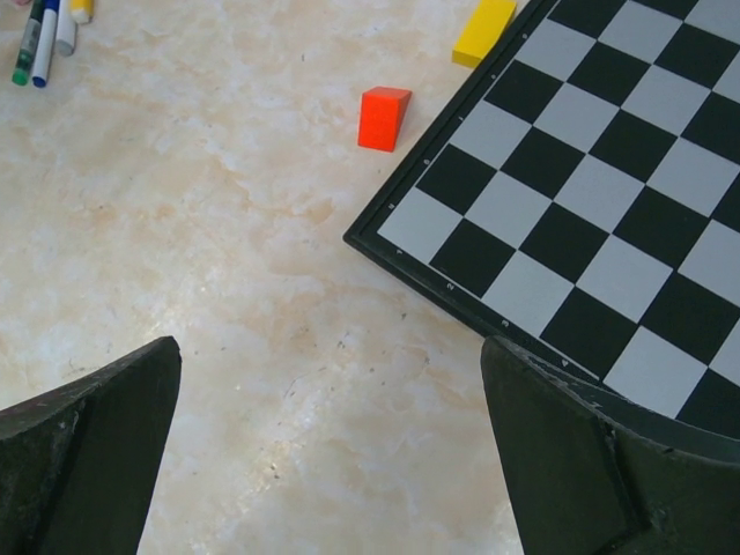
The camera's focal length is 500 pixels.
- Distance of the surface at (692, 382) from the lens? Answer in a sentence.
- The distance between the lens and the surface at (692, 382) is 25.3 cm.
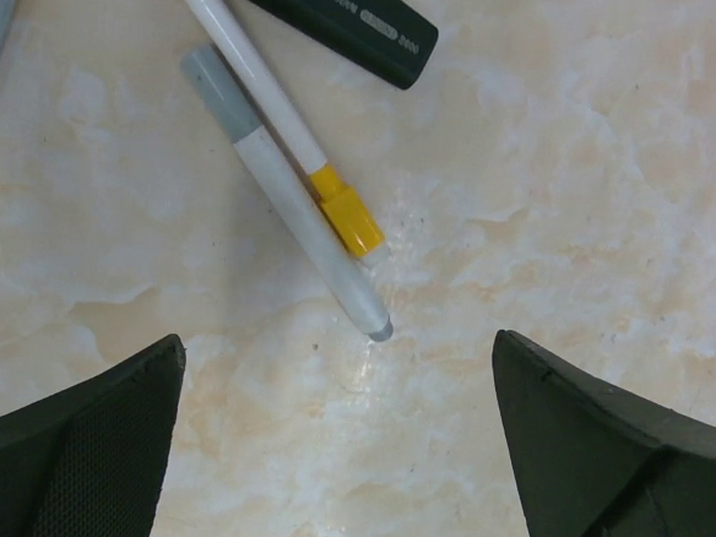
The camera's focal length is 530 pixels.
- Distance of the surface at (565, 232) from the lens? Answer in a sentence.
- The distance between the lens and the surface at (565, 232) is 22.9 cm.
